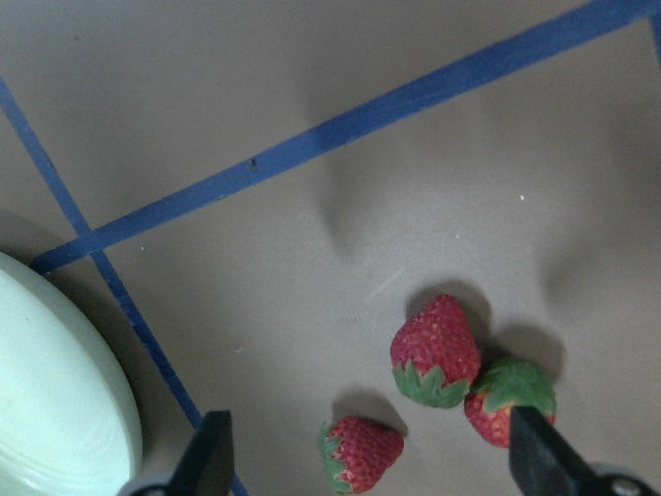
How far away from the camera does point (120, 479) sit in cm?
26.2

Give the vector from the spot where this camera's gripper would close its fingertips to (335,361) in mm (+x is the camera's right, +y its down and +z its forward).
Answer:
(-11, -9, 51)

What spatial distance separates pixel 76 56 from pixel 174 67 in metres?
0.045

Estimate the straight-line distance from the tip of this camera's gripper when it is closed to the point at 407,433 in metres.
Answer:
0.064

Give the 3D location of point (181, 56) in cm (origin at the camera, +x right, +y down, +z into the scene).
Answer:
(-5.5, -7.1, 17.7)

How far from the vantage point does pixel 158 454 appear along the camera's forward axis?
0.275 meters

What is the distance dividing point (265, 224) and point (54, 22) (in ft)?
0.375

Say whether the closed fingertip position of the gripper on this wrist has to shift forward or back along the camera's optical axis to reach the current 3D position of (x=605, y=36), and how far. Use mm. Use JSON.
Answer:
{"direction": "back", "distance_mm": 25}

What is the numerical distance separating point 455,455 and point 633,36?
0.566 ft

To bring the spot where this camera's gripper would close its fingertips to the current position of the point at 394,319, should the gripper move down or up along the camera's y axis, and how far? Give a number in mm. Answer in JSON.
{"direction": "up", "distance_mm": 29}

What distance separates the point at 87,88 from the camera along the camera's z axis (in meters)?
0.194

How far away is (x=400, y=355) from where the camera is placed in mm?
173

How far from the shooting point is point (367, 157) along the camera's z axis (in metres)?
0.170

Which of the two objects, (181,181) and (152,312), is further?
(152,312)

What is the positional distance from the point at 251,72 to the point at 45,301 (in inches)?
5.47

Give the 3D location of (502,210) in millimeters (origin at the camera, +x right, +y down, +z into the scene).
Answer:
(58, -13, 163)

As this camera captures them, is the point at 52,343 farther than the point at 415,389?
Yes

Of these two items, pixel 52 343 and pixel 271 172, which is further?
pixel 52 343

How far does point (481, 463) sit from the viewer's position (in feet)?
0.687

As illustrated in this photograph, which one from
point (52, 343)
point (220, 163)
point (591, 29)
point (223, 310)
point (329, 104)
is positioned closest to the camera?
point (591, 29)

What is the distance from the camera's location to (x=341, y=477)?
19.6cm

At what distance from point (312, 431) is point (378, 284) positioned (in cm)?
9.0

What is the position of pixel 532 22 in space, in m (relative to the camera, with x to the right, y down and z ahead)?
(0.059, -0.066, 0.140)

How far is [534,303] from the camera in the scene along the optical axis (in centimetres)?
17.4

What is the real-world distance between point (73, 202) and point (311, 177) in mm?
118

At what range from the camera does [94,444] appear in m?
0.277

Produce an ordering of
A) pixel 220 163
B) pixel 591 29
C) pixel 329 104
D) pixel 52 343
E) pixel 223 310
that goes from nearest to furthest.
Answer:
1. pixel 591 29
2. pixel 329 104
3. pixel 220 163
4. pixel 223 310
5. pixel 52 343
